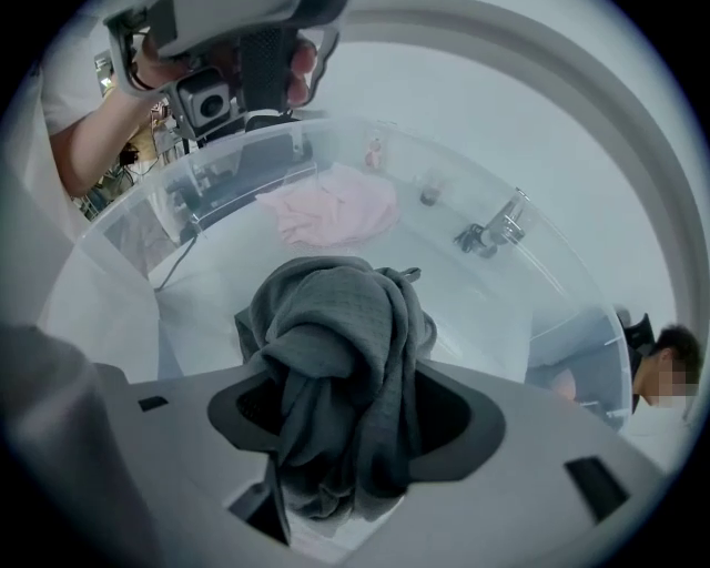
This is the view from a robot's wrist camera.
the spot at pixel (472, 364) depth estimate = 33.9 cm
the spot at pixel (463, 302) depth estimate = 42.7 cm
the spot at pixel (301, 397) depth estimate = 7.5 cm
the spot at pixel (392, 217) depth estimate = 53.1 cm
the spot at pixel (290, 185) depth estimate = 56.3 cm
